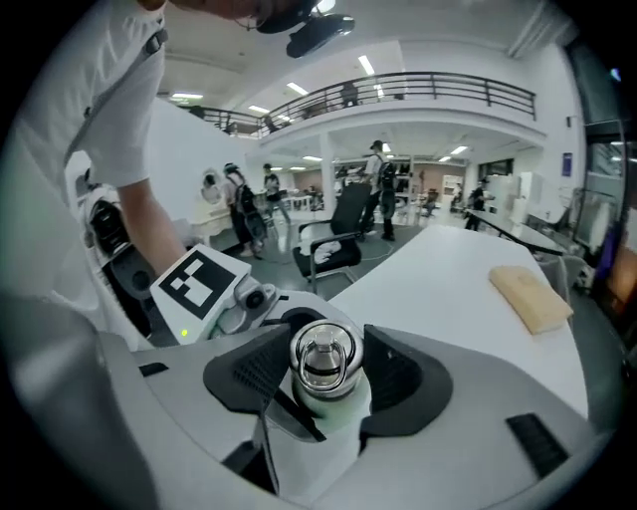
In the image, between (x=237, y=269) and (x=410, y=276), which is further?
(x=410, y=276)

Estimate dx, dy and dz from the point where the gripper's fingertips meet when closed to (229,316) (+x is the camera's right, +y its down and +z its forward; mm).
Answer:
(-73, 1, 2)

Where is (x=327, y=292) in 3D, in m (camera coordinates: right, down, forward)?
(0.031, 0.425, 1.541)

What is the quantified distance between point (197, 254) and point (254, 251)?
2.530 meters

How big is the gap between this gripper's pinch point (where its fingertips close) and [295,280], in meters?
1.724

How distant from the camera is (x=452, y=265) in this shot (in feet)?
1.290

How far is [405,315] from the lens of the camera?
0.263 metres

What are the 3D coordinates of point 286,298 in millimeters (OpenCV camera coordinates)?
(-40, 48, 150)

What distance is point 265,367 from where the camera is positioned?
76 mm

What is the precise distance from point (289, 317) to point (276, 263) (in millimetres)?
2136

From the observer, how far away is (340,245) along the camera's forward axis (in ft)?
3.949

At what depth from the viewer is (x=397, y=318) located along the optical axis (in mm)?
260

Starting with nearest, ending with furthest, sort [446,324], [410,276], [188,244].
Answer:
[446,324]
[410,276]
[188,244]

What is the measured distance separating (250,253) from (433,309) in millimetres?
2626

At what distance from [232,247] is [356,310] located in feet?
9.335

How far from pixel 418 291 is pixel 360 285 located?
14.1 centimetres

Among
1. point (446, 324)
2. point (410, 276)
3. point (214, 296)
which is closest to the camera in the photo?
point (214, 296)

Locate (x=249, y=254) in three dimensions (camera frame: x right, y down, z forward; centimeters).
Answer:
(-129.3, 4.6, 240.8)

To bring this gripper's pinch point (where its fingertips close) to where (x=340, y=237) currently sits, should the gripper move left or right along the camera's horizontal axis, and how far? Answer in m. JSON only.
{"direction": "right", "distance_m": 0.111}

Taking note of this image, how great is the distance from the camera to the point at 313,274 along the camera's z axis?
3.404 feet

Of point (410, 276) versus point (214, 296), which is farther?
point (410, 276)

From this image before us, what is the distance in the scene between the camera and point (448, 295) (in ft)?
0.944

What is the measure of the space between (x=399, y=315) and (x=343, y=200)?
3.776 feet

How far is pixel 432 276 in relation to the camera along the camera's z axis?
360 millimetres

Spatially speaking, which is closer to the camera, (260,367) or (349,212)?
(260,367)

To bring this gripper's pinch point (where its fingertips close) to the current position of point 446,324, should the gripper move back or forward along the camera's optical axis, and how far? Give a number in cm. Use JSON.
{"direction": "forward", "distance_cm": 11.6}

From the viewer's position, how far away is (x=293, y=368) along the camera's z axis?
0.303 feet
